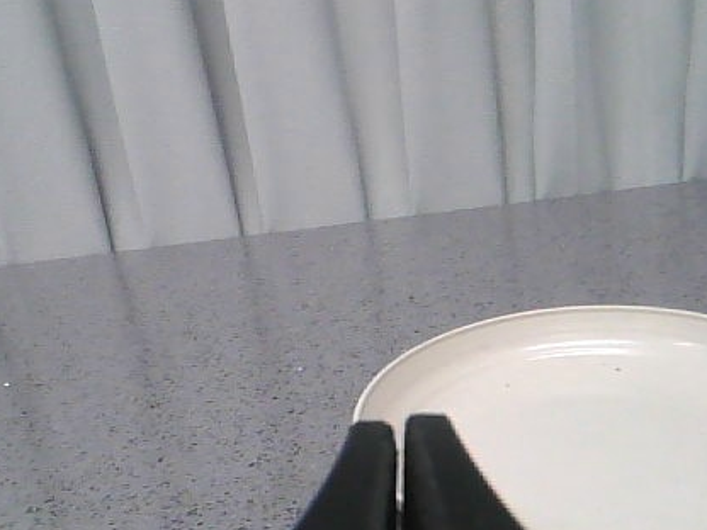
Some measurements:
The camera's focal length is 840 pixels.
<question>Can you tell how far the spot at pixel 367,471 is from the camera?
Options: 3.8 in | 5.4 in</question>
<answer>3.8 in</answer>
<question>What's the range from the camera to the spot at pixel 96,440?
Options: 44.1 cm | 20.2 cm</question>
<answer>44.1 cm</answer>
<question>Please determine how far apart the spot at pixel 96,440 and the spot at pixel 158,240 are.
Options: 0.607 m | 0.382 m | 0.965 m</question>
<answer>0.382 m</answer>
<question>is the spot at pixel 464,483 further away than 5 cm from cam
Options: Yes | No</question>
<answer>Yes</answer>
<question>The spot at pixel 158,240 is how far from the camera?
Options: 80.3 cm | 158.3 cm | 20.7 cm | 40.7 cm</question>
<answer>80.3 cm</answer>
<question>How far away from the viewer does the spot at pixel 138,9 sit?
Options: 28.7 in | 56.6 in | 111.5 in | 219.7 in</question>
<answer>28.7 in</answer>
